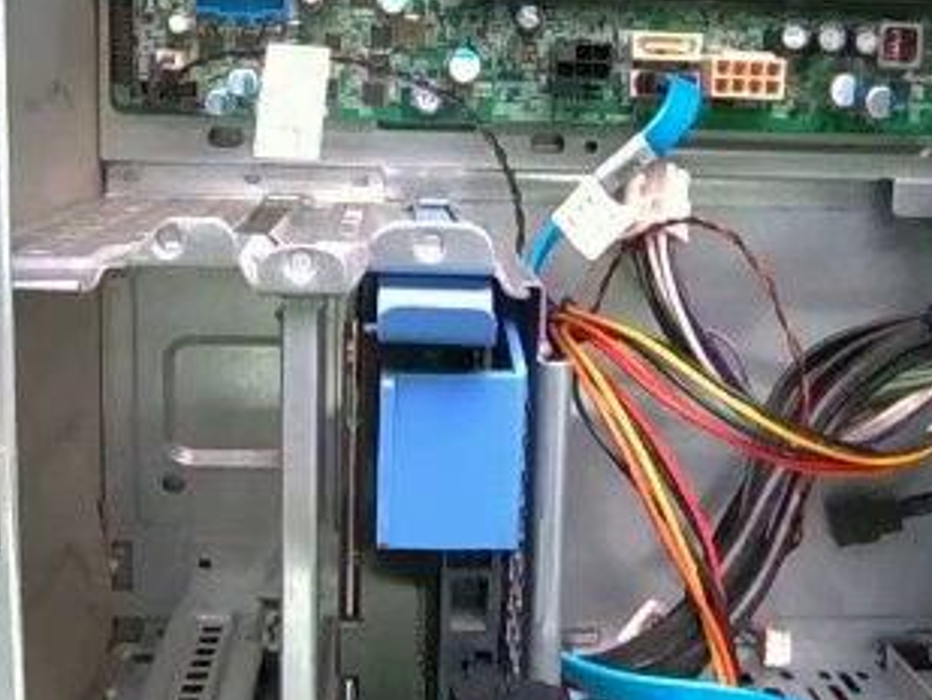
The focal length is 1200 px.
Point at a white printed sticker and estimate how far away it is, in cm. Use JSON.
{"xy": [294, 104], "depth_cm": 24.2}
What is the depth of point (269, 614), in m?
0.322
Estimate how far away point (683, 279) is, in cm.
32.3
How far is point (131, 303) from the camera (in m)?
0.321
